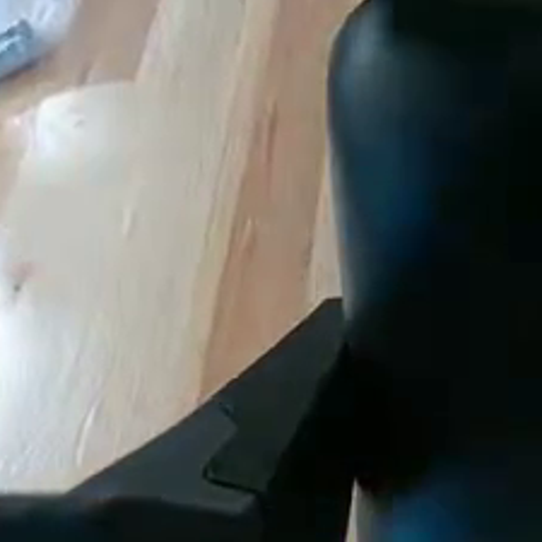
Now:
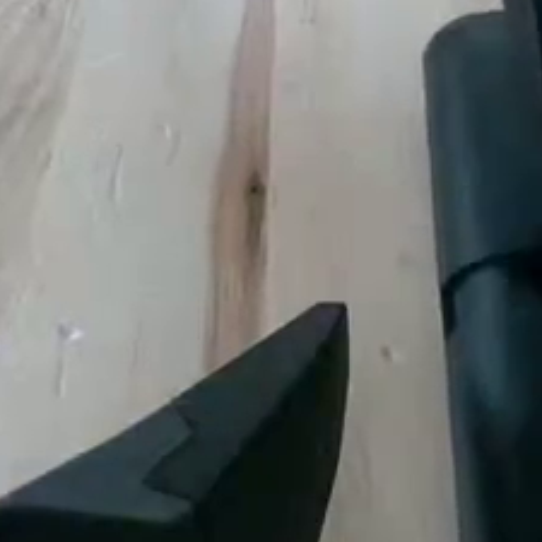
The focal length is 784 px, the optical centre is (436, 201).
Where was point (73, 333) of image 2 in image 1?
hidden
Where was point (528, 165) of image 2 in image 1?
moved
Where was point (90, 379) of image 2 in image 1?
hidden
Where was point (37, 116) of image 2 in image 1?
hidden
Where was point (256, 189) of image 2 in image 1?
out of view
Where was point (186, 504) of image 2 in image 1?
on the gripper
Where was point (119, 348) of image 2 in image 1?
hidden
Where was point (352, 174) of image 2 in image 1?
out of view
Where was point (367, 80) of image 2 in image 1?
out of view
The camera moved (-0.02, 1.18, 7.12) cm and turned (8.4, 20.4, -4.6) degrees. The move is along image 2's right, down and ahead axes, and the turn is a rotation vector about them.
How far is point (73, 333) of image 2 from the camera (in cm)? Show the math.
Match in image 1: hidden, so can't triangulate
Estimated depth ≈ 12.7 cm
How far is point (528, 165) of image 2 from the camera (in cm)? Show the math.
Match in image 1: it moved, so can't triangulate
Estimated depth ≈ 12.3 cm
